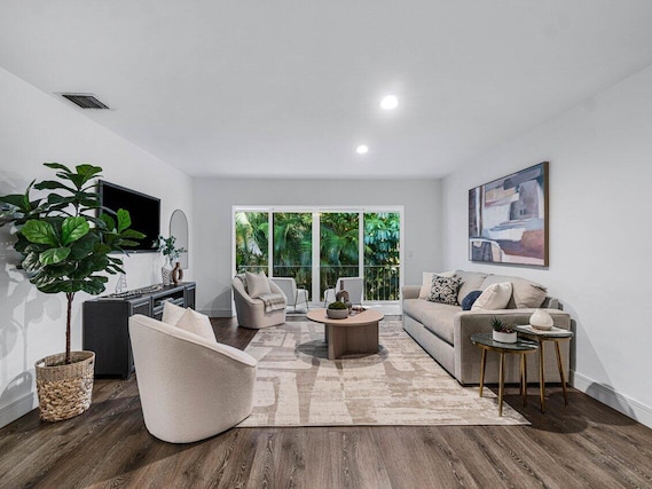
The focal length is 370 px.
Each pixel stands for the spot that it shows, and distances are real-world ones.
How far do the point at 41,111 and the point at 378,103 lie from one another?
2.77m

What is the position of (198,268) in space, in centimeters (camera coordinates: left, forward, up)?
(229, 657, -43)

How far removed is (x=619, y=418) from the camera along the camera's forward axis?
8.99ft

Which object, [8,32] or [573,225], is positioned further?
[573,225]

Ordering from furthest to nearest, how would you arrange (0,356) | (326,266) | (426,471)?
1. (326,266)
2. (0,356)
3. (426,471)

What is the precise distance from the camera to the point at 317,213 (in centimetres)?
693

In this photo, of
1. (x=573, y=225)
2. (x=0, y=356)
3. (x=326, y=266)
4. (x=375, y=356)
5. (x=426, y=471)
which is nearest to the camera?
(x=426, y=471)

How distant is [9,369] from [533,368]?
4170mm

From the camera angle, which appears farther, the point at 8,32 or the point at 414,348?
the point at 414,348

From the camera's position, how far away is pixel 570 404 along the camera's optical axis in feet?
9.70

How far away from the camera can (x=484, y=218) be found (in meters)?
4.93

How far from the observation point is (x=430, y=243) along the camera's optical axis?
6764 millimetres

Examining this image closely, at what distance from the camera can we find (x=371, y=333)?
14.1 ft

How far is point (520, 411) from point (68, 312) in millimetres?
3505

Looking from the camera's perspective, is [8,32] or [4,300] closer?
[8,32]

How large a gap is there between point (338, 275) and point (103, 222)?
4551 mm

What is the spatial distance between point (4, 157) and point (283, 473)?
287 cm

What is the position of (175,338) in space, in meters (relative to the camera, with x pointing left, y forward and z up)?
(0.93, 2.26, -0.58)

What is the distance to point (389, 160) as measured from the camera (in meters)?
5.27

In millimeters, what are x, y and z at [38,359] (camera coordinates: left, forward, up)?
(2286, 2894, -910)

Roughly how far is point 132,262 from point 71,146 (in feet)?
4.91

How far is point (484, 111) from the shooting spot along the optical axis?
3.43m

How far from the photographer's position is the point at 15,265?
268 cm
